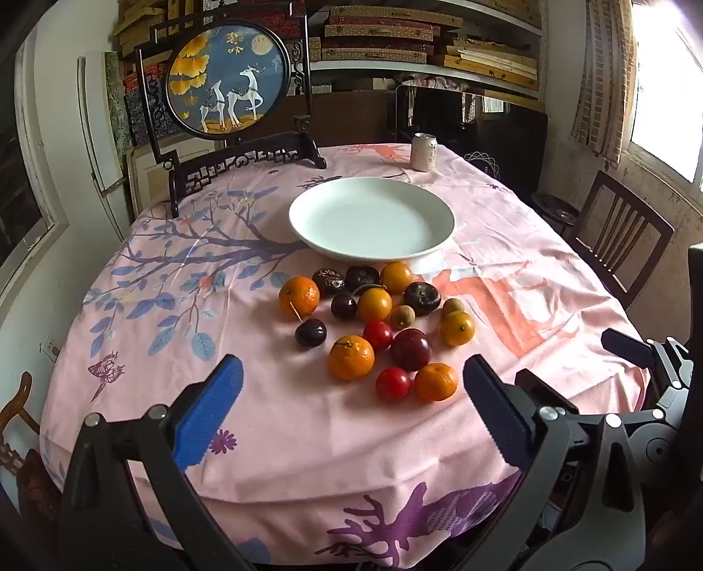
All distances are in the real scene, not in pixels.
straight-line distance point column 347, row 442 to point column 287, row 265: 23.8 cm
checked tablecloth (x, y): not found
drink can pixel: column 425, row 151
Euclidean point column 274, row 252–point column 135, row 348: 23.9 cm
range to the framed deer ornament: 43.9 cm
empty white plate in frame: YES
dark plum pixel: column 411, row 348
